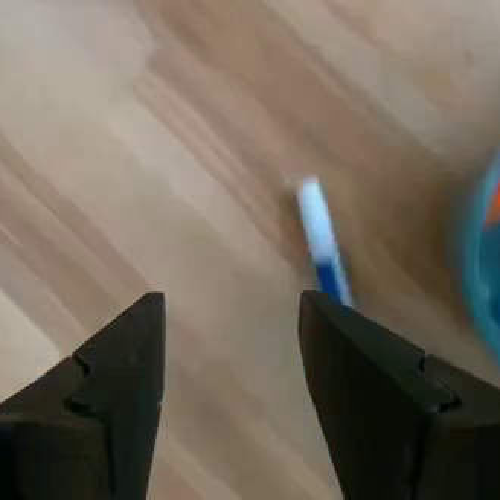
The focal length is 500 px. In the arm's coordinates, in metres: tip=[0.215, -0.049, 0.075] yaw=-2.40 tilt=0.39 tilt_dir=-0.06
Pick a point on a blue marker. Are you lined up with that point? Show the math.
Blue marker: pixel (320, 259)
Where the gripper would land: (280, 255)
Gap right in the image ≈ 0.015 m
Gap up in the image ≈ -0.001 m
Image right, in the arm's axes = (cos(yaw), sin(yaw)) = (cos(-2.40), sin(-2.40)) = (-0.737, -0.675)
Image up, in the arm's axes = (-sin(yaw), cos(yaw)) = (0.675, -0.737)
Move = gap right × image right + gap up × image up = 0.015 × (-0.737, -0.675) + (-0.001) × (0.675, -0.737) = (-0.012, -0.009) m
New position = tip + move = (0.215, -0.049) + (-0.012, -0.009) = (0.203, -0.058) m
Length of the move = √((-0.012)² + (-0.009)²) = 0.015 m
Lined up (within 0.02 m)? 0.015 < 0.02, so yes
